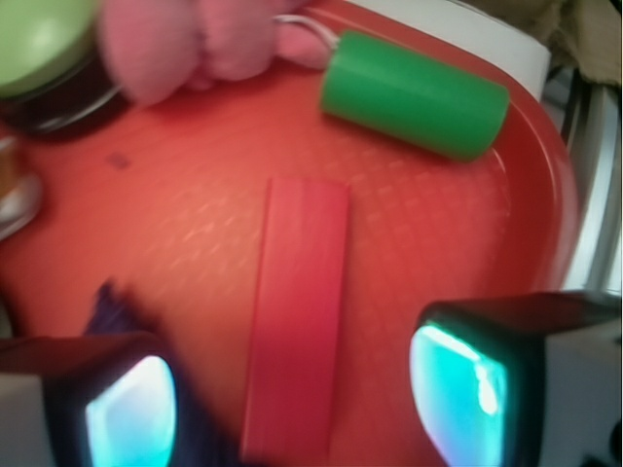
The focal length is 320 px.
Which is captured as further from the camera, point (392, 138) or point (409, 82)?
point (392, 138)

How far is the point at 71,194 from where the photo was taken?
5.05 inches

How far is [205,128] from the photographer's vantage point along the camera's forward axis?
132mm

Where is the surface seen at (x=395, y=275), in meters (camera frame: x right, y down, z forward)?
(0.038, 0.014, 0.123)

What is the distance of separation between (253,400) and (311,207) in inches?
2.65

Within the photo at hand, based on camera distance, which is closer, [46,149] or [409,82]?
[409,82]

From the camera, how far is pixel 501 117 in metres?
0.104

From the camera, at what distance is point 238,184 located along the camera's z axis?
0.129 metres

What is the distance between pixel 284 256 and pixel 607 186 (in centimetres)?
13.2

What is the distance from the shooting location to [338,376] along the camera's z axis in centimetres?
11.7

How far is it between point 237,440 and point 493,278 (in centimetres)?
11.4

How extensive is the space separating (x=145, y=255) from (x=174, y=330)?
0.103 feet

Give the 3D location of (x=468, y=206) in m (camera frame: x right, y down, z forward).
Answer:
(0.070, -0.013, 0.127)

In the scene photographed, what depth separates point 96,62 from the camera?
112 millimetres

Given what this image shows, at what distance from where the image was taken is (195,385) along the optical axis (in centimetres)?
11.7

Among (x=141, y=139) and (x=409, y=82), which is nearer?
(x=409, y=82)

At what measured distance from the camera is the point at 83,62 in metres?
0.110

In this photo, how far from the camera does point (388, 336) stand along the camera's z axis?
4.71 inches

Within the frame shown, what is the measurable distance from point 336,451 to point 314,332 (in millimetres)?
47

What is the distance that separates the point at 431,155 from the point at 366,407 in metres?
0.102

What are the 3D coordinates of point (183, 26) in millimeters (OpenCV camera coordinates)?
(-36, -68, 99)
